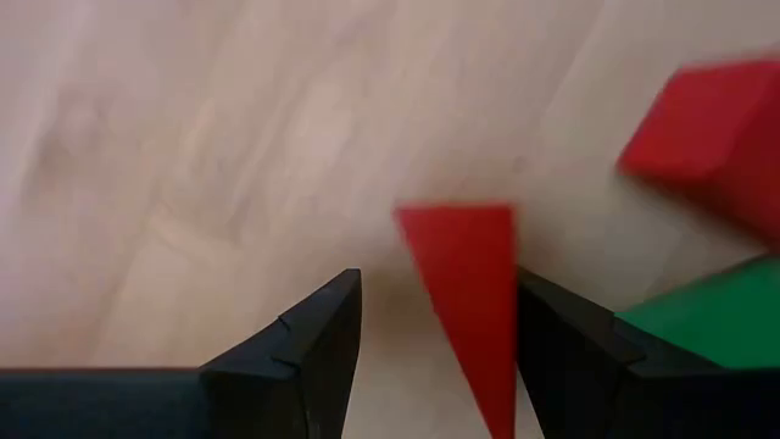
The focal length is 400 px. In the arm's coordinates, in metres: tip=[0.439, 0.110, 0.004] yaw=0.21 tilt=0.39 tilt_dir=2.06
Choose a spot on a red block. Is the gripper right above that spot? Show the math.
Red block: at (458, 237)
Where the gripper would land: (429, 292)
Gap right in the picture ≈ 0.007 m
Gap up in the picture ≈ 0.015 m
Picture right, in the arm's axes = (cos(yaw), sin(yaw)) = (cos(0.21), sin(0.21)) = (0.978, 0.208)
Picture up, in the arm's axes = (-sin(yaw), cos(yaw)) = (-0.208, 0.978)
Move = gap right * picture right + gap up * picture up = 0.007 * (0.978, 0.208) + 0.015 * (-0.208, 0.978) = (0.004, 0.016) m
New position = tip + move = (0.439, 0.110) + (0.004, 0.016) = (0.443, 0.126) m
Length of the move = sqrt(0.004^2 + 0.016^2) = 0.016 m
Lined up (within 0.02 m)? 0.016 < 0.02, so yes
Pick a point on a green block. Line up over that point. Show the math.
Green block: at (716, 317)
Where the gripper would land: (429, 292)
Gap right in the picture ≈ 0.067 m
Gap up in the picture ≈ -0.004 m
Picture right, in the arm's axes = (cos(yaw), sin(yaw)) = (cos(0.21), sin(0.21)) = (0.978, 0.208)
Picture up, in the arm's axes = (-sin(yaw), cos(yaw)) = (-0.208, 0.978)
Move = gap right * picture right + gap up * picture up = 0.067 * (0.978, 0.208) + (-0.004) * (-0.208, 0.978) = (0.066, 0.010) m
New position = tip + move = (0.439, 0.110) + (0.066, 0.010) = (0.505, 0.120) m
Length of the move = sqrt(0.066^2 + 0.010^2) = 0.067 m
Already lined up (within 0.02 m)? 0.067 >= 0.02, so no
